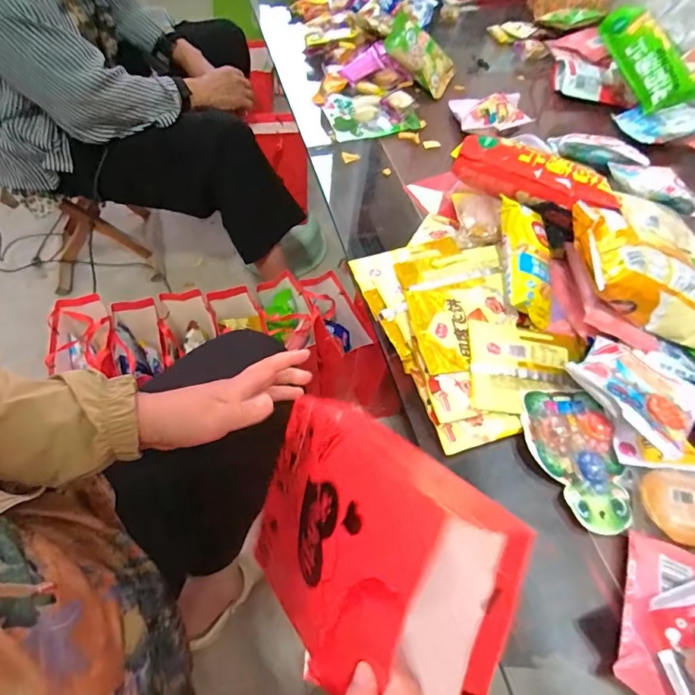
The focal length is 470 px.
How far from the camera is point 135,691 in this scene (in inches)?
13.93

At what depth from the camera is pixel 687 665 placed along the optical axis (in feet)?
1.294

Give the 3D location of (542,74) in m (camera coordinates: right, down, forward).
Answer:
(0.403, -0.570, 1.004)

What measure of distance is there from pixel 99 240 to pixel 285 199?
0.549 metres

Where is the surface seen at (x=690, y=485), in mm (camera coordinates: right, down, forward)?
(339, 136, 498)

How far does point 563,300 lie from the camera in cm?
59.4

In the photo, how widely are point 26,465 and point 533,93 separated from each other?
4.536 ft

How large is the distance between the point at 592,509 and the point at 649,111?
26.89 inches

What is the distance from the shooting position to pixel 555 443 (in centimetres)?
51.0

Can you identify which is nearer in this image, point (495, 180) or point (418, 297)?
point (418, 297)

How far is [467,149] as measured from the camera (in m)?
0.630

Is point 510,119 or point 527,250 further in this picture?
point 510,119

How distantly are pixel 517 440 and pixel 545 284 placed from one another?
0.178m

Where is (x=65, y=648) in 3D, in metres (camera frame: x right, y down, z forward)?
(-0.187, 0.198, 0.297)

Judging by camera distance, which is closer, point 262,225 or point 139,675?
point 139,675

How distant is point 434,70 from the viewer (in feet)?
2.897

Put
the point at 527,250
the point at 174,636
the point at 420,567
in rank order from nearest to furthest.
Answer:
1. the point at 420,567
2. the point at 174,636
3. the point at 527,250

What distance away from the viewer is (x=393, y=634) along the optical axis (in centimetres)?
30.0

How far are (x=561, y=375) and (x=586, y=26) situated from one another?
2.701ft

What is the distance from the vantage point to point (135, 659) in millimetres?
363

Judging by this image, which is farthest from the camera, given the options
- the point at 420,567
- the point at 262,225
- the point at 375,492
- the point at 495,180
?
the point at 262,225

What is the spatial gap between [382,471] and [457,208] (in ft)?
1.487

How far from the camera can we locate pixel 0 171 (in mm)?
845
